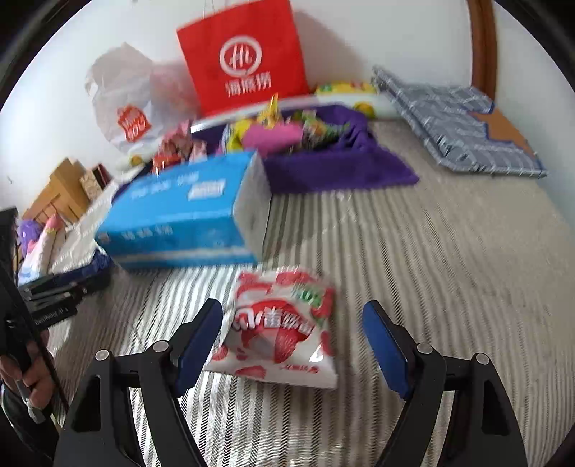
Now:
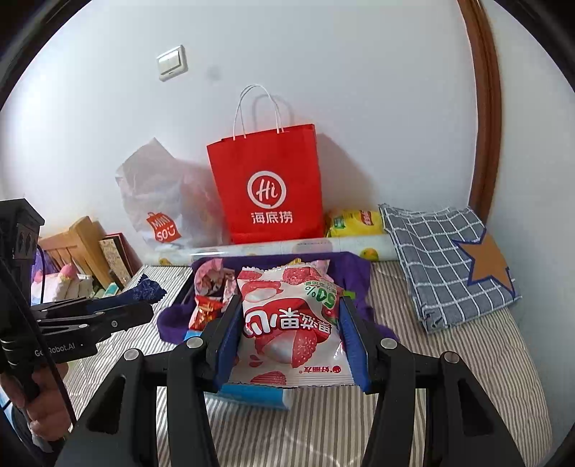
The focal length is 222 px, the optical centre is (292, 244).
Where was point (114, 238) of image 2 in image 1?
[93, 171]
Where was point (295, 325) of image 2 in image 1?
moved
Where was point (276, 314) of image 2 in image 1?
moved
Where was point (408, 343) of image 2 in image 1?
[432, 181]
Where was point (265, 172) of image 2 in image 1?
[238, 38]
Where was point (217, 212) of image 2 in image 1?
[191, 98]
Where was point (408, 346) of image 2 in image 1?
[432, 183]
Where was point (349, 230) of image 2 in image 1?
[338, 92]
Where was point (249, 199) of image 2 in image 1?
[221, 70]
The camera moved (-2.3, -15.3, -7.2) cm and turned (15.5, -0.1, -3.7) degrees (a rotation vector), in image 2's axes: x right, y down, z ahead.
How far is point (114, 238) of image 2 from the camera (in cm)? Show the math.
In image 1: (93, 171)
Lens distortion: too large to triangulate
Depth ~ 69.8 cm
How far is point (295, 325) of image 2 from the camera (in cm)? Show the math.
In image 1: it moved, so can't triangulate
Depth ~ 9.6 cm
